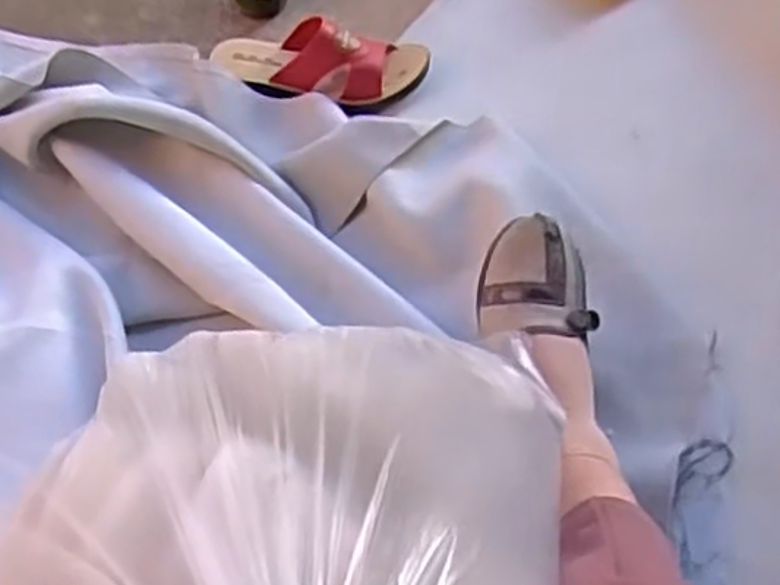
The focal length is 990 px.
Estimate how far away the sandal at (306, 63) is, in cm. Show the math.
Endpoints: (220, 42), (417, 84)
True size ~ 21.3 cm
Apparent size = sqrt((417 - 220)**2 + (84 - 42)**2) = 201 px
Distance = focal length * true size / apparent size = 990 * 21.3 / 201 = 104.9 cm
